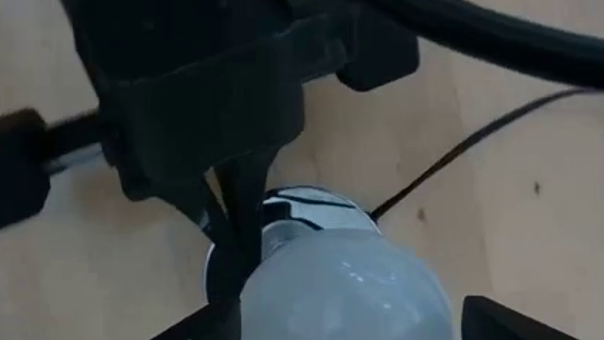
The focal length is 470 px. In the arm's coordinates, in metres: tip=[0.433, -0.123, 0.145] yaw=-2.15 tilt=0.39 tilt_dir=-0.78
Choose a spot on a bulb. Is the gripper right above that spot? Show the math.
Bulb: pixel (347, 326)
Where the gripper would land: (349, 307)
Error right in the image ~ 0.000 m
Error up in the image ~ -0.005 m
Image right, in the arm's axes = (cos(yaw), sin(yaw)) = (cos(-2.15), sin(-2.15)) = (-0.547, -0.837)
Image up, in the arm's axes = (-sin(yaw), cos(yaw)) = (0.837, -0.547)
Move = error right * image right + error up * image up = 0.000 * (-0.547, -0.837) + (-0.005) * (0.837, -0.547) = (-0.004, 0.003) m
New position = tip + move = (0.433, -0.123) + (-0.004, 0.003) = (0.429, -0.120) m
Length of the move = sqrt((-0.004)**2 + 0.003**2) = 0.005 m
Lined up (within 0.02 m)? 0.005 < 0.02, so yes
